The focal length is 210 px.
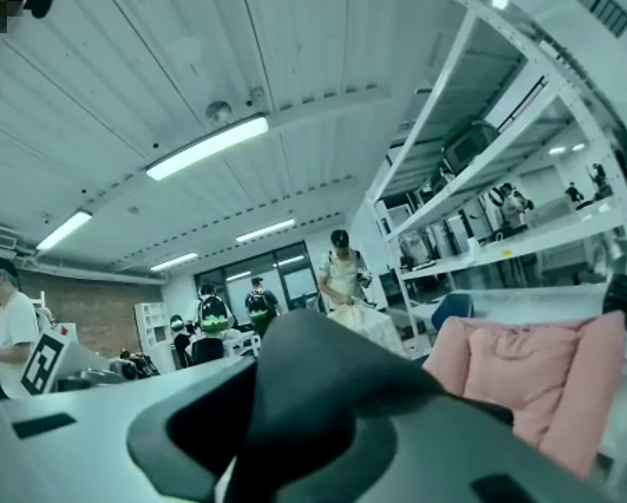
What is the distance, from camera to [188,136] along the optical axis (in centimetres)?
169.1

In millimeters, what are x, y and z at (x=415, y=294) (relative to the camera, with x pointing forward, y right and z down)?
(4854, 2454, 997)

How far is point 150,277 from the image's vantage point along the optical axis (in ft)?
14.454

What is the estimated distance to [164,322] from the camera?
462.8 cm

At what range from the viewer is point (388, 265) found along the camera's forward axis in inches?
208.59

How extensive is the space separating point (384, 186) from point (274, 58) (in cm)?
147.0

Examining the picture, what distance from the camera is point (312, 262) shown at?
5184mm

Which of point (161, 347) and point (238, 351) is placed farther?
point (161, 347)

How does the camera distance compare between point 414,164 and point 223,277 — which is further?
point 223,277

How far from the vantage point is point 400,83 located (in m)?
1.790

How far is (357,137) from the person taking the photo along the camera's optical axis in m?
2.814

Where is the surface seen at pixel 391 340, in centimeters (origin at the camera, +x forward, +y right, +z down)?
(158.9, 63.1, 69.0)

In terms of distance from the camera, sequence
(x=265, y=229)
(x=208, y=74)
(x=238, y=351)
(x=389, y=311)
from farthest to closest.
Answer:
(x=389, y=311) > (x=265, y=229) > (x=238, y=351) > (x=208, y=74)

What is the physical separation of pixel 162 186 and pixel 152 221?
1.008 metres

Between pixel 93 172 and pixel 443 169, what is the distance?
3.298 metres

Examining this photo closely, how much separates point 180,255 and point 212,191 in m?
1.992

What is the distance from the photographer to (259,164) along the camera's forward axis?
2624 millimetres

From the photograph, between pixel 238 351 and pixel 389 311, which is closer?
pixel 238 351

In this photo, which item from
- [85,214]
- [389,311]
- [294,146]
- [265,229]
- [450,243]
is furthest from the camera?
[450,243]

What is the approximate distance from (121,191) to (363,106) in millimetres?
2893

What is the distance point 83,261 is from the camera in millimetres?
2793

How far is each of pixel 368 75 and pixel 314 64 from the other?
0.642m

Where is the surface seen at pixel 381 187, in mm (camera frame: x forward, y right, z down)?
(2003, 670, -612)
